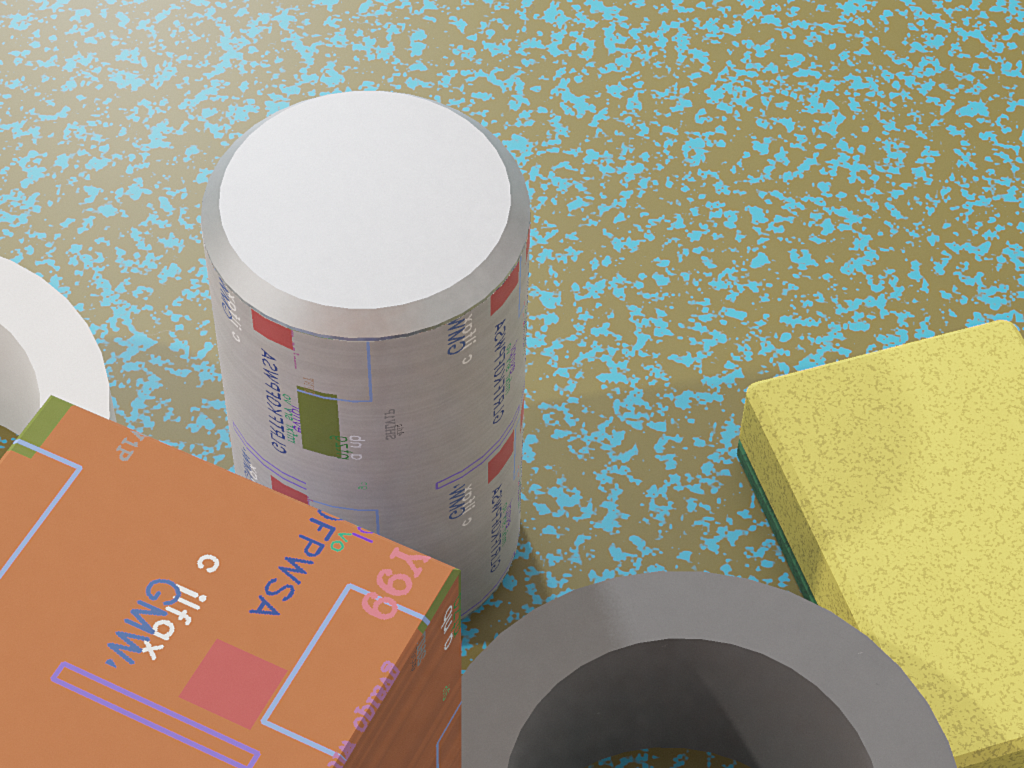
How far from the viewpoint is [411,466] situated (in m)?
0.476

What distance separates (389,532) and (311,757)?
22.8 cm

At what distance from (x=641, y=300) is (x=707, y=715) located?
0.436 feet

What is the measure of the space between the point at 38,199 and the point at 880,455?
23.8 centimetres

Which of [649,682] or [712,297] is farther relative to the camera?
[712,297]

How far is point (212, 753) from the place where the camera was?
0.876 feet

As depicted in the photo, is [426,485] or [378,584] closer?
[378,584]

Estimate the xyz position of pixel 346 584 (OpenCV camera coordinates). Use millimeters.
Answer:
(-20, 25, 281)

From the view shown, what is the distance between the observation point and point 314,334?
0.441m

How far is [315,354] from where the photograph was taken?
0.446 metres

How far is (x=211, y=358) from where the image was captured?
23.06 inches

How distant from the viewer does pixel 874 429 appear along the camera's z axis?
541 mm

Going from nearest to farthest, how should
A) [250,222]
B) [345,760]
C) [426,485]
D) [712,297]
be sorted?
[345,760] → [250,222] → [426,485] → [712,297]

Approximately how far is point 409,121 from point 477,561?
0.108 metres

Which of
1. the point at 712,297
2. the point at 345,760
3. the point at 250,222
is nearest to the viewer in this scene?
the point at 345,760

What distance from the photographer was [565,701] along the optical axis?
1.591 feet

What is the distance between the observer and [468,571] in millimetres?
520

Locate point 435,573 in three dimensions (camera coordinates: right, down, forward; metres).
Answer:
(-0.009, 0.023, 0.282)

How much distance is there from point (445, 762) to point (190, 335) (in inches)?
11.51

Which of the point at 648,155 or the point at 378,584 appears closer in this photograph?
the point at 378,584

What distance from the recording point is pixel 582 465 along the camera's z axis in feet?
1.862

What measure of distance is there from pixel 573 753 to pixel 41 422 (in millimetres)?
238

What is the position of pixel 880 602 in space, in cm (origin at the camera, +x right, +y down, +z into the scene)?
(8.2, 4.9, 51.2)
